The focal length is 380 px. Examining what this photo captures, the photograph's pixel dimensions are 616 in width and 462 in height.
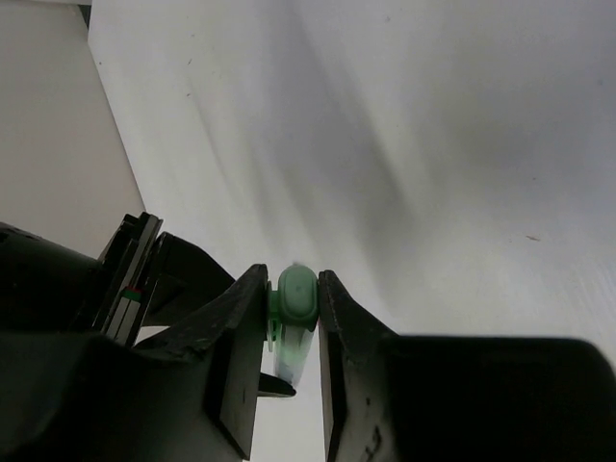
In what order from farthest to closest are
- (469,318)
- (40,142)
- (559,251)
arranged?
(40,142) → (469,318) → (559,251)

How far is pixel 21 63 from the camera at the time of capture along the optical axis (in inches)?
24.04

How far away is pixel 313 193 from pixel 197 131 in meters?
0.200

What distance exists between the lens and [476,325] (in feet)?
0.730

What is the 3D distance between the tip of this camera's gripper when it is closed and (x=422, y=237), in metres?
0.117

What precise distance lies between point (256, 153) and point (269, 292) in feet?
0.794

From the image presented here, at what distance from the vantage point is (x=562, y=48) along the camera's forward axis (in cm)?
15.8

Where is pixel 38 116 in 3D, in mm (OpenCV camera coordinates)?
(-437, -191, 606)

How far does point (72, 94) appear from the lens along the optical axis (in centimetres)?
64.4

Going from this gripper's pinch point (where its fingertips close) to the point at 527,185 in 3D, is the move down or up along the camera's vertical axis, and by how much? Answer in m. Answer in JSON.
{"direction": "up", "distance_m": 0.041}

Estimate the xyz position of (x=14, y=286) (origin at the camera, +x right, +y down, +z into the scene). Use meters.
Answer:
(-0.113, 0.020, 0.145)

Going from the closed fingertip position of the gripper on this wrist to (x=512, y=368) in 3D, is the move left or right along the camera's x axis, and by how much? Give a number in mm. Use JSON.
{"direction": "right", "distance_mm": 24}

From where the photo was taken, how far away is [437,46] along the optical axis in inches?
7.80

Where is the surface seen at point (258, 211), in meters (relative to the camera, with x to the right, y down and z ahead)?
(-0.049, -0.023, 0.375)

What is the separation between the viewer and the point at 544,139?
172 millimetres

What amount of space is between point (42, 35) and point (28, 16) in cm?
3.3

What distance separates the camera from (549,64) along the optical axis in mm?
163

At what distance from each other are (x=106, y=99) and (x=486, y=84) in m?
0.688

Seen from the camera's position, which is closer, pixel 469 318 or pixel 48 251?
pixel 48 251

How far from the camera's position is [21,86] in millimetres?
603

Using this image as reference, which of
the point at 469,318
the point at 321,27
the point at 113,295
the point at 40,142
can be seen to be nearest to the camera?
the point at 113,295

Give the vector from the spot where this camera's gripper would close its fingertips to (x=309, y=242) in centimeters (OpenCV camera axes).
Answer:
(0.7, -1.0, 17.5)

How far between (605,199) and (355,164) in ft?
0.472

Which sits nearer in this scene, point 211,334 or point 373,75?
point 211,334

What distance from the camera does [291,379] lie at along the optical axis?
17.8cm

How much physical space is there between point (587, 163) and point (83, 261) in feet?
0.741

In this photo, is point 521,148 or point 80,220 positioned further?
point 80,220
